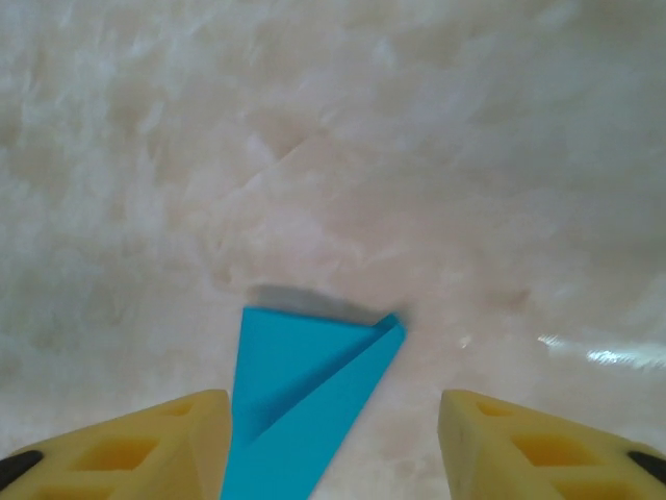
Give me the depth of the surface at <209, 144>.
Its depth is about 24.9cm.
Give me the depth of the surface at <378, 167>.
Its depth is about 21.1cm.
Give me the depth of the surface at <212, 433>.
Its depth is about 8.2cm.
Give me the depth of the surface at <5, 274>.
Its depth is about 30.0cm.
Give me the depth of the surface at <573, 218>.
Its depth is about 17.8cm.
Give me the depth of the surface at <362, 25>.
Its depth is about 22.4cm.
